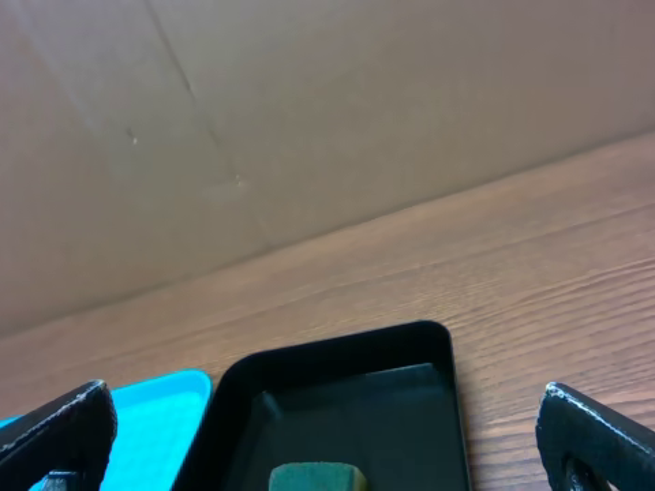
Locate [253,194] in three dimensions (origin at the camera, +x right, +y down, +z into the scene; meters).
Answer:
(-0.103, -0.071, 0.613)

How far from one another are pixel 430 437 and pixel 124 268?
55.3 cm

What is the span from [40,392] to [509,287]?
1.836 feet

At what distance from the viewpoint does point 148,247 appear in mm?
661

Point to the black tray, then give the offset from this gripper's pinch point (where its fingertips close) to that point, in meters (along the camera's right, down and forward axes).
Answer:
(341, 396), offset (0.012, 0.086, 0.260)

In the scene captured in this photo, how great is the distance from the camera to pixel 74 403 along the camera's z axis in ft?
0.265

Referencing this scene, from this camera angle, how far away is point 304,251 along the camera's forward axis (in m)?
0.623

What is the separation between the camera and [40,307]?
0.734m

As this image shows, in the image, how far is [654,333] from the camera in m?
0.300

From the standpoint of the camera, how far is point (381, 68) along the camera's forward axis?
53.1 cm

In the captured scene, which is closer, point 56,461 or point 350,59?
point 56,461

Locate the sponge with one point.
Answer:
(317, 479)

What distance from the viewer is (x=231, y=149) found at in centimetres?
58.1

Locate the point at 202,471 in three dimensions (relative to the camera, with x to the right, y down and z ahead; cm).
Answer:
(-8.9, 16.0, 31.2)

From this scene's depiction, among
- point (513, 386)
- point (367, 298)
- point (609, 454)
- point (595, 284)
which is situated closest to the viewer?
point (609, 454)

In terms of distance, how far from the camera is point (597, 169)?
0.526m

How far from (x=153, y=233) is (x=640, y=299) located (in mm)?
587

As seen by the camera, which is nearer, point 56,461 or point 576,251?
point 56,461

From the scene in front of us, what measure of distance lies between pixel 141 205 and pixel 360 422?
456 millimetres
